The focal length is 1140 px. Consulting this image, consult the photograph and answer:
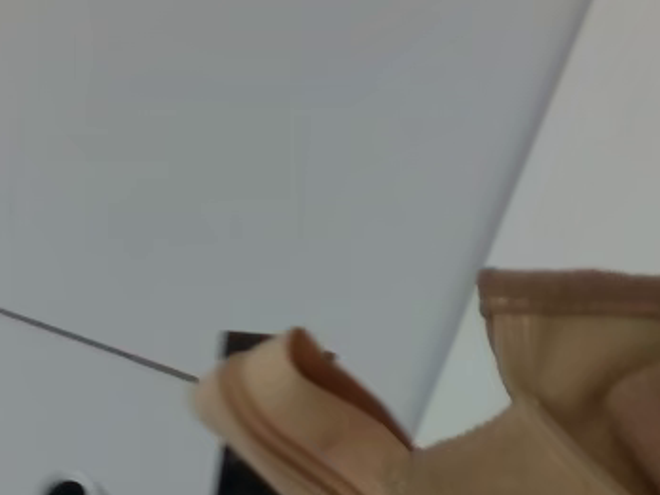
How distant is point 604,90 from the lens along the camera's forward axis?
74.1 centimetres

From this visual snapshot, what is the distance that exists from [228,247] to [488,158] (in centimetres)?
19.3

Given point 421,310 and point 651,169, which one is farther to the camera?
point 421,310

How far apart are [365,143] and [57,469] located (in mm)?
304

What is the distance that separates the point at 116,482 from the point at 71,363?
90mm

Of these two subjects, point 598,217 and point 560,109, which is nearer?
point 598,217

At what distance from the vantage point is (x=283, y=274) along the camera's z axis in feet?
2.585

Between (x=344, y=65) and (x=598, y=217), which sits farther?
(x=344, y=65)

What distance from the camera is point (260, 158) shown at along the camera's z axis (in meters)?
0.773

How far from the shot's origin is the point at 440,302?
0.824 meters

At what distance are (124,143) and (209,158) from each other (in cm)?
5.7

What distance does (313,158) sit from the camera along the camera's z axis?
783 mm

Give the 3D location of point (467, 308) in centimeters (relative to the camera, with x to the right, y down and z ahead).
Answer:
(9.5, 4.2, 80.0)

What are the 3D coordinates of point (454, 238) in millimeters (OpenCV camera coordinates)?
(87, -6, 820)

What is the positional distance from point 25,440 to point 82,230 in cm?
14.7

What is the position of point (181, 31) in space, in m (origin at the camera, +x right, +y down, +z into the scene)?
(-0.096, -0.139, 0.748)

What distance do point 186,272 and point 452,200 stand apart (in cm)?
19.4

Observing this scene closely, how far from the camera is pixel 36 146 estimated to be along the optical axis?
73.0cm

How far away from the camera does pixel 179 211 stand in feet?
2.498

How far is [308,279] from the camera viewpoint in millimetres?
793

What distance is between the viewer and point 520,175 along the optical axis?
0.816m
